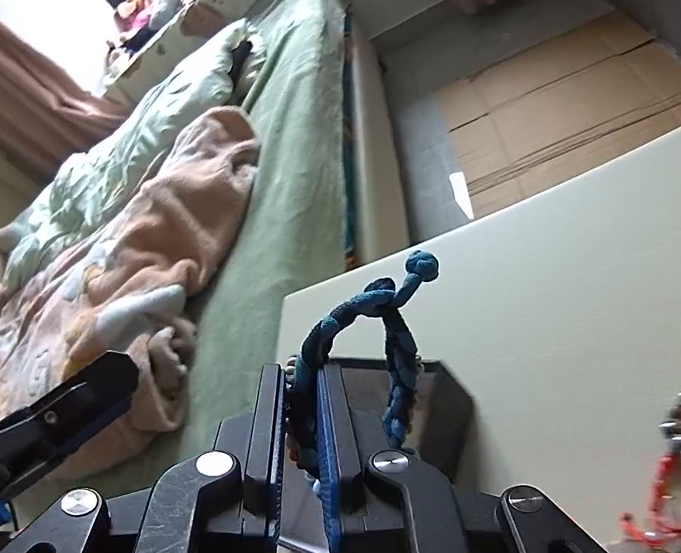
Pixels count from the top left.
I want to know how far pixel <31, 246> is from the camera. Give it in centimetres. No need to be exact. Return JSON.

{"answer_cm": 105}

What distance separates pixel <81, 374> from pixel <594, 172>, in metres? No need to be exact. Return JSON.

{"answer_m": 0.32}

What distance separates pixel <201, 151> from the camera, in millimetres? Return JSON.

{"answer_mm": 607}

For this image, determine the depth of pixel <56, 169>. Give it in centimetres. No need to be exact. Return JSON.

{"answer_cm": 189}

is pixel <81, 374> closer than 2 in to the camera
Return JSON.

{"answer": false}

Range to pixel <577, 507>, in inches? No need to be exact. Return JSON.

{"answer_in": 7}

